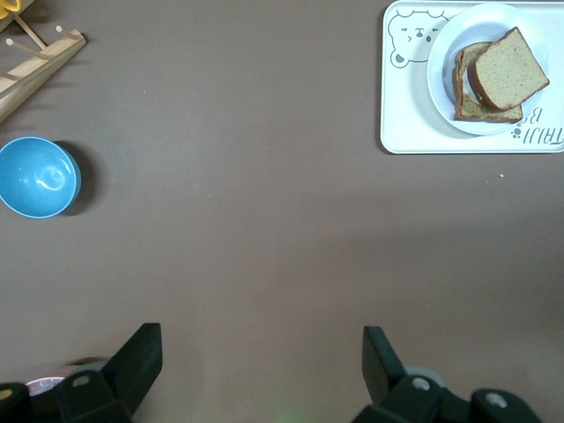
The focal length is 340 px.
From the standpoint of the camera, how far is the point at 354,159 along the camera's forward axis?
2.094 feet

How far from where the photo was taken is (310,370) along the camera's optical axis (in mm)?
693

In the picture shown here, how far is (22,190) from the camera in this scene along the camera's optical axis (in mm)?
586

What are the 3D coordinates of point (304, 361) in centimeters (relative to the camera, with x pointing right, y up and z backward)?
(4.0, -29.6, -68.9)

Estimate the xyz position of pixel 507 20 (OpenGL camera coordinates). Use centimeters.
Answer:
(40.1, 35.1, -61.1)

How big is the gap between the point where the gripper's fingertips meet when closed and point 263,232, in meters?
0.485

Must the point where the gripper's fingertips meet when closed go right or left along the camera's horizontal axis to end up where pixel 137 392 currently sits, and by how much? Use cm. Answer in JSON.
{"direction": "left", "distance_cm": 4.5}

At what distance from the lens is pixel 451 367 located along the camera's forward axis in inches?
27.93

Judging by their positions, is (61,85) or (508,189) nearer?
(61,85)

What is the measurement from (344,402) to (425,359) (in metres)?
0.190

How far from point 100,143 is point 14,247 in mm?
254

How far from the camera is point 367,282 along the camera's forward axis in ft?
2.207

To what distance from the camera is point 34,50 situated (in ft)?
1.768

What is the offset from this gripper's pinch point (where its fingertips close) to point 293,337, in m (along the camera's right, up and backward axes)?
(0.028, -0.181, -0.516)

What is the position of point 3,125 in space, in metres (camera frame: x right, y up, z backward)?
(-0.494, 0.157, -0.595)

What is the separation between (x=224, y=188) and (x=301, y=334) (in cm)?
32.6

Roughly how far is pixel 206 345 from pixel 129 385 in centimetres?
59.4

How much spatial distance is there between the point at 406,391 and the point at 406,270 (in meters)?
0.608

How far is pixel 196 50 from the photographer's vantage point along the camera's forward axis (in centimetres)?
59.6

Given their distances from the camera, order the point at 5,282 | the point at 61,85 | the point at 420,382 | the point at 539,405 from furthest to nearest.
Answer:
the point at 539,405, the point at 5,282, the point at 61,85, the point at 420,382

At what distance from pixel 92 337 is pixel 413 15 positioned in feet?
2.794

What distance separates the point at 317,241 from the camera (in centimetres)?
65.6

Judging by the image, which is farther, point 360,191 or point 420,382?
point 360,191

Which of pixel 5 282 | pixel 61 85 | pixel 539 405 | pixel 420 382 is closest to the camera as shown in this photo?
pixel 420 382

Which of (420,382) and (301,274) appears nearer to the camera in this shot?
(420,382)

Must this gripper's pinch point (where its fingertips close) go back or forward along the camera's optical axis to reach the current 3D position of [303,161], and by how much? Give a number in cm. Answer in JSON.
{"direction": "forward", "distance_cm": 46.9}

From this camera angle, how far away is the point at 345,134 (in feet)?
2.069
